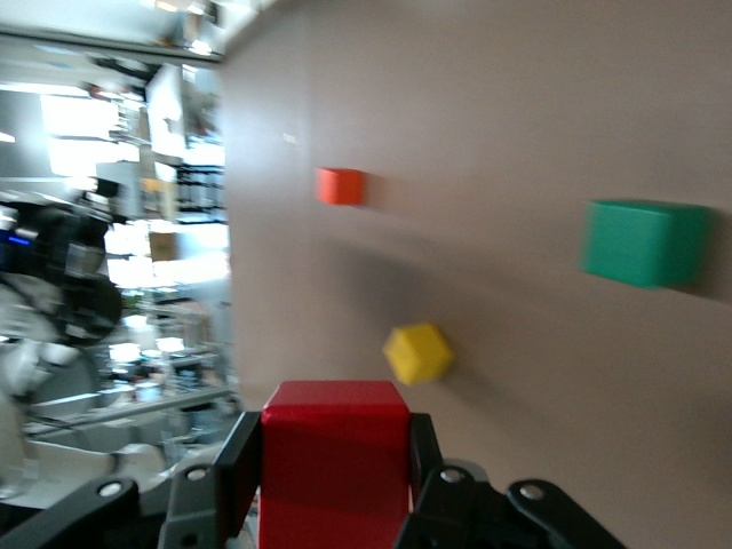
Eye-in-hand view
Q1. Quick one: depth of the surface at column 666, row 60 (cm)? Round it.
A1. 29 centimeters

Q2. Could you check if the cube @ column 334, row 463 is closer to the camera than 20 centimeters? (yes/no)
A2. yes

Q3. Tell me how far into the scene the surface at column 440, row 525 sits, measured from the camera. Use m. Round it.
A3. 0.09 meters

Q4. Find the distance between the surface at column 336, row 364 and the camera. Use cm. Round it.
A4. 81 centimeters

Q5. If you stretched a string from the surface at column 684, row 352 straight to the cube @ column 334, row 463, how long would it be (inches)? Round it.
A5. 11 inches

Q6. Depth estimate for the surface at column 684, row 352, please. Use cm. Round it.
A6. 29 centimeters

